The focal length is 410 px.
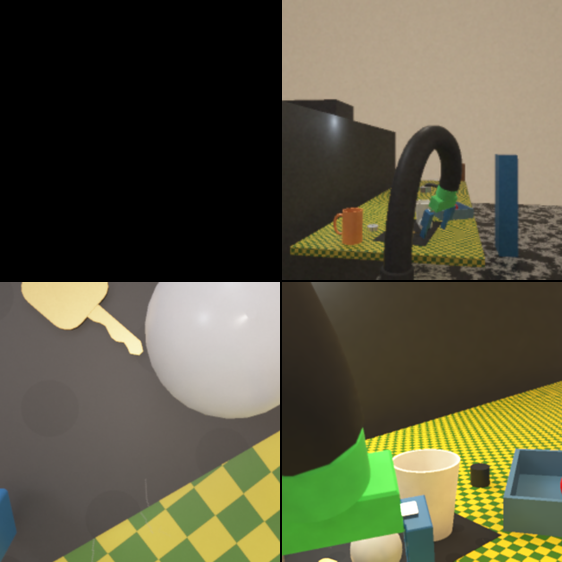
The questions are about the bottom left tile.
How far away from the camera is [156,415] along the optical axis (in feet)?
0.533

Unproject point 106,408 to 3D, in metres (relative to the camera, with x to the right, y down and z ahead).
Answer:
(-0.013, -0.005, 0.163)

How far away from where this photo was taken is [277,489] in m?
0.162

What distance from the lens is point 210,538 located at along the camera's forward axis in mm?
164

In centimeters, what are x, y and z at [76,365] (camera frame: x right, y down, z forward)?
(-2.5, -2.2, 16.3)

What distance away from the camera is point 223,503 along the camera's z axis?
0.164m

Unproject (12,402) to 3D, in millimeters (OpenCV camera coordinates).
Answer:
(-49, -8, 165)

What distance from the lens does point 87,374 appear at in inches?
6.41

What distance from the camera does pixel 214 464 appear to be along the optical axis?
0.162 meters

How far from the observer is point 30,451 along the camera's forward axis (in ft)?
0.541

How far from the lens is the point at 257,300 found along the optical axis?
10.4 cm

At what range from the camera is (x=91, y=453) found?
16.4 centimetres
